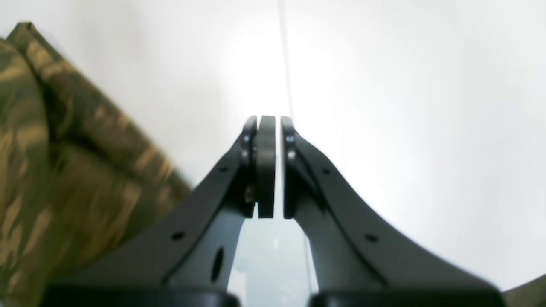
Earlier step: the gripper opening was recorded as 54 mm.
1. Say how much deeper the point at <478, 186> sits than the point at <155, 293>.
19.0 centimeters
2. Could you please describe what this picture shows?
A dark two-fingered gripper is held over a plain white surface, with a crumpled, dark patterned cloth on the left.
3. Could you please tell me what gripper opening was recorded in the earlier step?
The gripper opening was recorded as 54 mm.
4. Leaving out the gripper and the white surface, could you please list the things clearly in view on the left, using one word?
Cloth
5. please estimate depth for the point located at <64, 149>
20.2 centimeters
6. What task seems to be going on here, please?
Possibly handling a cloth
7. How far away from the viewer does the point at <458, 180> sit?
22.8 centimeters
